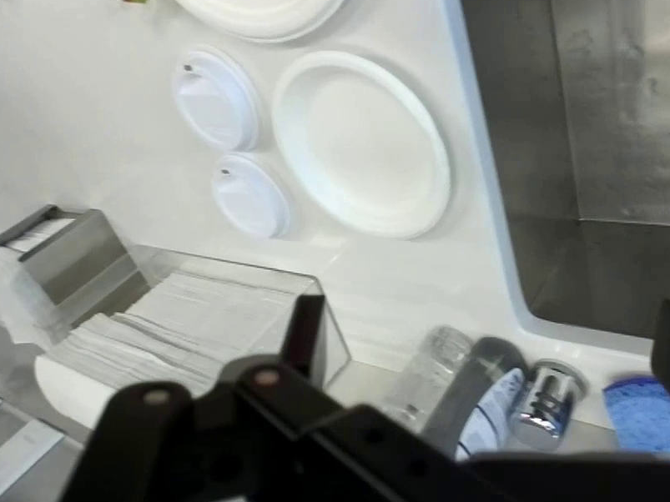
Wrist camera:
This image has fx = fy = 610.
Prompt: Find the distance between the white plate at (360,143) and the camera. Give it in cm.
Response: 44.9 cm.

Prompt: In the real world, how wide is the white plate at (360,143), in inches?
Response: 6.0 in.

